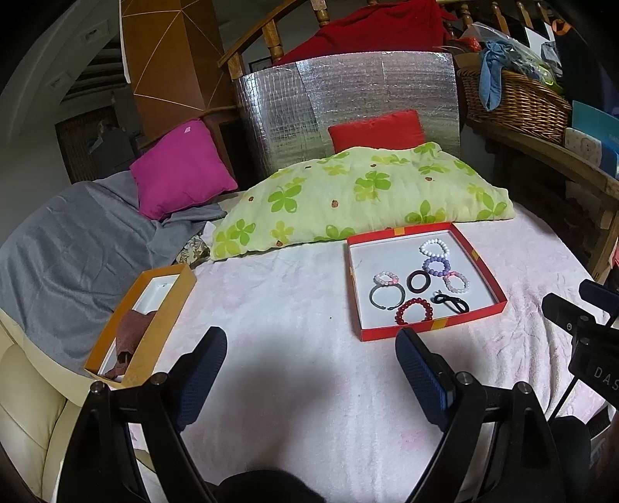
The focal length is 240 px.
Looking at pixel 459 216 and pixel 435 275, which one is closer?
pixel 435 275

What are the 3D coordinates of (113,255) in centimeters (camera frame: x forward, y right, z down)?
(54.9, -60.6, -3.2)

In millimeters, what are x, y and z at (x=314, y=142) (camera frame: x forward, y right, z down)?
(1020, 27, -583)

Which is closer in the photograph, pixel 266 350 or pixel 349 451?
pixel 349 451

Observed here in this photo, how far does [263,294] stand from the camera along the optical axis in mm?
493

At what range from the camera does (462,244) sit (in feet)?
1.478

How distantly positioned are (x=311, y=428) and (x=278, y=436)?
48 millimetres

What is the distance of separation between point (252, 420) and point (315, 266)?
0.349 m

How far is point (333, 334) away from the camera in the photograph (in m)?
0.379

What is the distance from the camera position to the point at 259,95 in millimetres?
884

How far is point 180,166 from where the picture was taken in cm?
73.1

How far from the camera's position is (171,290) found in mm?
493

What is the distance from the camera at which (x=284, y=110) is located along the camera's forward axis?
3.043 ft

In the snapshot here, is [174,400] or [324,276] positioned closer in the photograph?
[174,400]

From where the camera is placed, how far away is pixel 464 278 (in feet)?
1.259

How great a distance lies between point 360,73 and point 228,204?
80.6cm

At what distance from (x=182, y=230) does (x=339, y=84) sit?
885 millimetres
